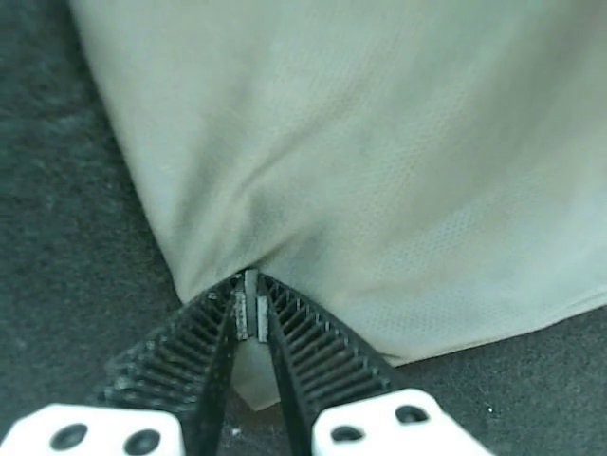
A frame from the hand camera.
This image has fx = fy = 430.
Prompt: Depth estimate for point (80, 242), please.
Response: It's about 131 millimeters away.

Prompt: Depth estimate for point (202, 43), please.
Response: It's about 131 millimeters away.

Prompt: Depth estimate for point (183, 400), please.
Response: It's about 94 millimeters away.

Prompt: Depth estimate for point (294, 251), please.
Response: It's about 150 millimeters away.

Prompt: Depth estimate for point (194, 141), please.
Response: It's about 137 millimeters away.

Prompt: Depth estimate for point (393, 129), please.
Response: It's about 140 millimeters away.

